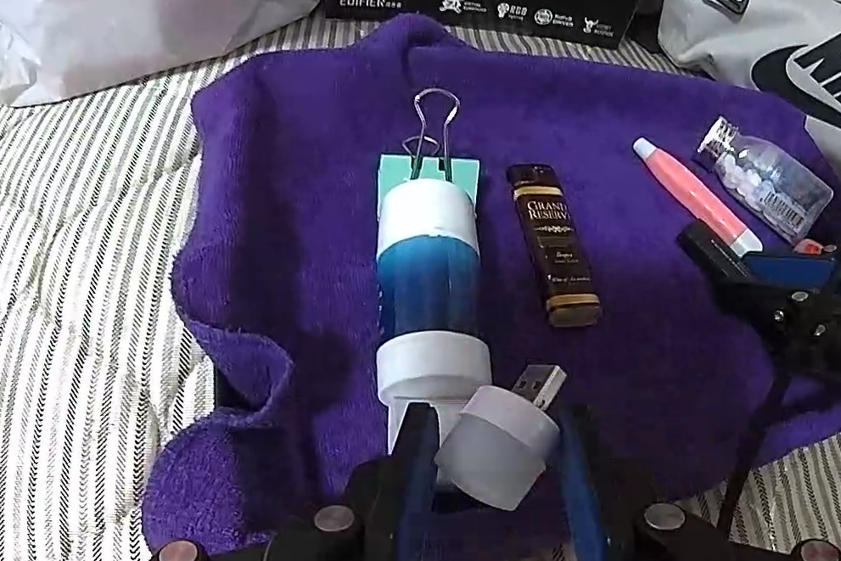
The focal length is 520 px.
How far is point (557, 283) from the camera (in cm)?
19.8
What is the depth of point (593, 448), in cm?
9.7
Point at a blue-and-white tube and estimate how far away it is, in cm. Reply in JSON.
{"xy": [430, 283], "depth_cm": 15.8}
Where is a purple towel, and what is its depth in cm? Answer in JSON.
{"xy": [675, 358], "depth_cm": 20.3}
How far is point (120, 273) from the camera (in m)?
0.17
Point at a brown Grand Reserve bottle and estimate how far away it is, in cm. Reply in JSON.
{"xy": [552, 245], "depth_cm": 20.7}
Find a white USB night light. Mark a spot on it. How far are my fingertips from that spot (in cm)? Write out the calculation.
Where the fingertips would meet: pixel (495, 422), depth ≈ 13.1 cm
White USB night light: pixel (499, 443), depth ≈ 10.4 cm
Ahead = object depth − fingertip depth = 10.4 − 13.1 = -2.7 cm
Right of the fingertips ≈ 0.1 cm
Down from the fingertips ≈ -0.3 cm
Straight-line distance = √(ahead² + right² + down²) = √((-2.7)² + 0.1² + (-0.3)²) = 2.7 cm
